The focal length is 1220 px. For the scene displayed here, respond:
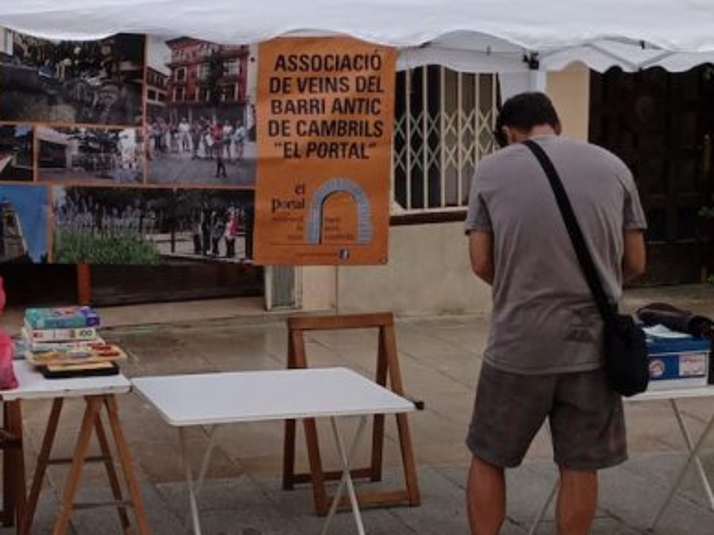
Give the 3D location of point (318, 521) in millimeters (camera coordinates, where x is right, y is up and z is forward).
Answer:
(-154, -1003, 4818)

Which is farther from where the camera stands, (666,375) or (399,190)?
(399,190)

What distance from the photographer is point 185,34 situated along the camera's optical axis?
3361 millimetres

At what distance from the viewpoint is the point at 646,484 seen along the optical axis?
5.43m

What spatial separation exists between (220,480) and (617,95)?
6504 mm

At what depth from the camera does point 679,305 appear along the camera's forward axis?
1008 centimetres

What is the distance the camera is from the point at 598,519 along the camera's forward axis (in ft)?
16.3

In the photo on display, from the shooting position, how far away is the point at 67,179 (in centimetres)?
431

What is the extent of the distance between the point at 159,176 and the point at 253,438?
2051 millimetres

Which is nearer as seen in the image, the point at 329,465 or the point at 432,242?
the point at 329,465

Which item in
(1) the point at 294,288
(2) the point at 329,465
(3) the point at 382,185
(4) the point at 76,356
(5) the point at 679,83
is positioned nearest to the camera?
(4) the point at 76,356

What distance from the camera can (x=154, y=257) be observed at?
4.40m

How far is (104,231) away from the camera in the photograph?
14.3 feet

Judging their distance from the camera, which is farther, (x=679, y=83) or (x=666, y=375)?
(x=679, y=83)

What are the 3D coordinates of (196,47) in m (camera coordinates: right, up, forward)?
(-0.58, 0.80, 4.41)

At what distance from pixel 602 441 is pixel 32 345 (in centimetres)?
184

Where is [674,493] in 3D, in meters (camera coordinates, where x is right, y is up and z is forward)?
(1.23, -0.89, 4.95)

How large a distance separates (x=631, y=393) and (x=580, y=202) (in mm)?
609

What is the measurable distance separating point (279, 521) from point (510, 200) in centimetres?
174

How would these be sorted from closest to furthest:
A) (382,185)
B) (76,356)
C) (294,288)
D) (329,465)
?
(76,356) < (382,185) < (329,465) < (294,288)

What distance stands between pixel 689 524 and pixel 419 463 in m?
1.26

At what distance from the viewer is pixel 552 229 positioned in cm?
377

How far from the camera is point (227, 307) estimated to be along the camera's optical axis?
9.36m
